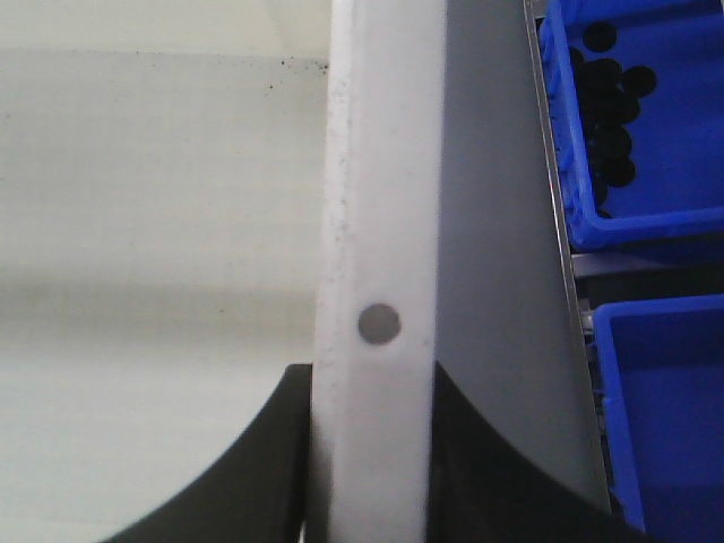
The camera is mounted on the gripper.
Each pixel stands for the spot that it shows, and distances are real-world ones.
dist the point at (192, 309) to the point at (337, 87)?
9.6 in.
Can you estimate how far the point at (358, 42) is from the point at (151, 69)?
11.1 in.
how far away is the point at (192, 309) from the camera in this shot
12.1 in.
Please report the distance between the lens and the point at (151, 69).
13.0 in.
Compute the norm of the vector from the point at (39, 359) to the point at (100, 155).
4.7 in.
